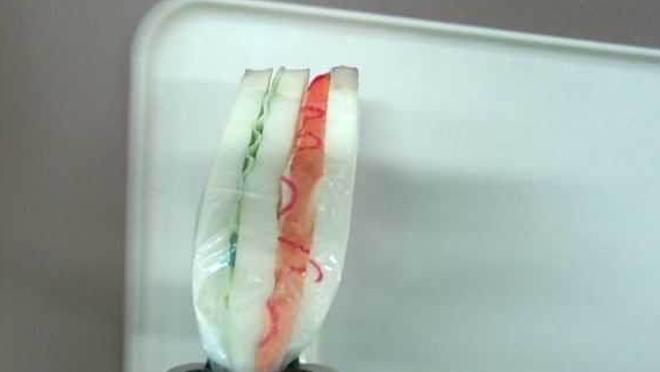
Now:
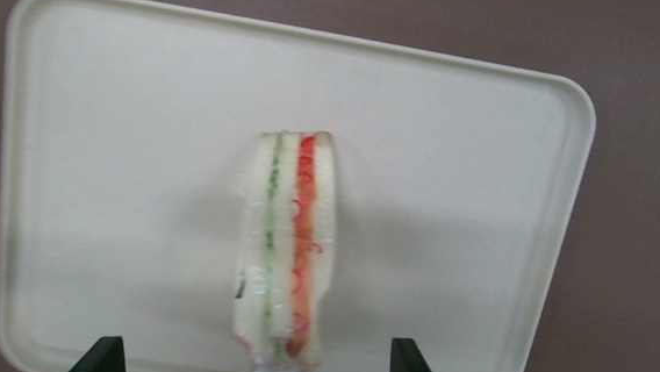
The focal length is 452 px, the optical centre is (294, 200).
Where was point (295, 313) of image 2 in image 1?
moved
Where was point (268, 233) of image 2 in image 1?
moved
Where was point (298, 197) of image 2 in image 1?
moved
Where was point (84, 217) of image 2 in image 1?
hidden
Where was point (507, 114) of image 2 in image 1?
out of view
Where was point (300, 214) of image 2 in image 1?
moved
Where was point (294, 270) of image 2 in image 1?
moved
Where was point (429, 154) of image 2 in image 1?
[643, 175]
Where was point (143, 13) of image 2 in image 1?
[289, 18]
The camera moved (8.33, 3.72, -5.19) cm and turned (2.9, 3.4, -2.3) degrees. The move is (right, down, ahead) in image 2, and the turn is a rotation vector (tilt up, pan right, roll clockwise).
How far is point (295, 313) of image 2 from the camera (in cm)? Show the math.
Match in image 1: it moved, so can't triangulate
Depth ≈ 25.0 cm
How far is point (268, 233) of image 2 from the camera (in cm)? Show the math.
Match in image 1: it moved, so can't triangulate
Depth ≈ 25.6 cm
